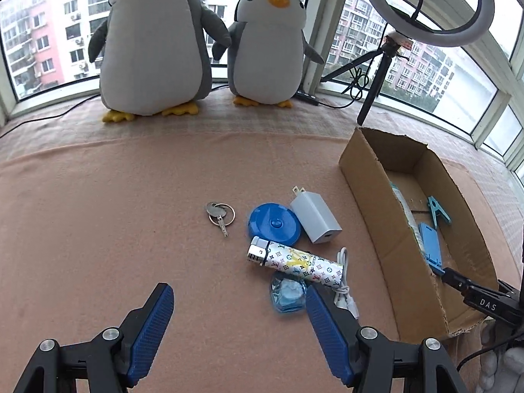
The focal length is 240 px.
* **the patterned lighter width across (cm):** 2.1
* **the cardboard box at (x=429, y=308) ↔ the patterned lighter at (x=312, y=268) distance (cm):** 11.2
